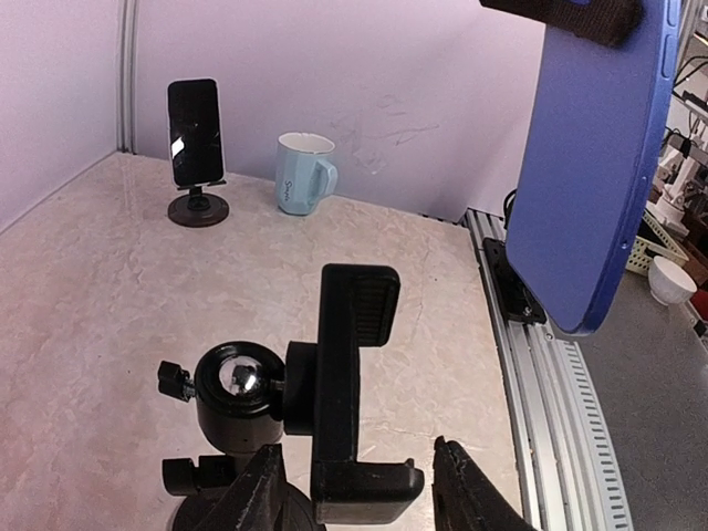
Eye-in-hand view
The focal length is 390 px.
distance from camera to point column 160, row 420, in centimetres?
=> 28.7 centimetres
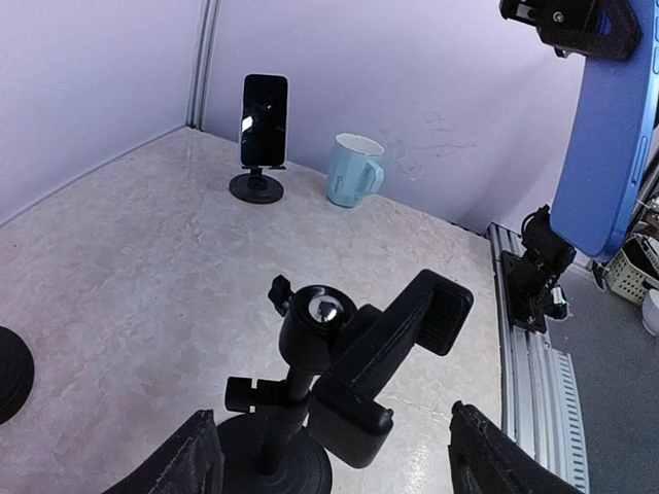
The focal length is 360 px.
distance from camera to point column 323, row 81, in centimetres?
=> 69.5 centimetres
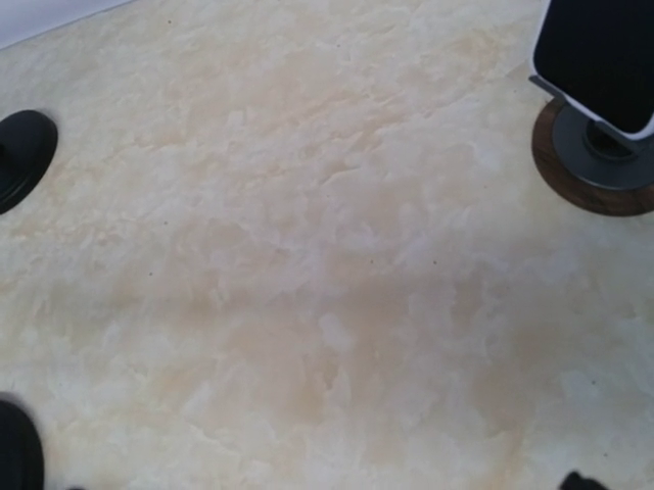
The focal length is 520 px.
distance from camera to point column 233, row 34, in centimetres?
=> 42.7 centimetres
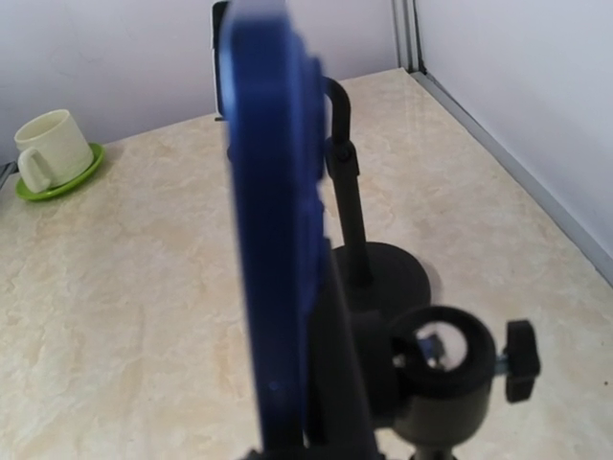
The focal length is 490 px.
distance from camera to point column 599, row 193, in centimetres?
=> 40.9 centimetres
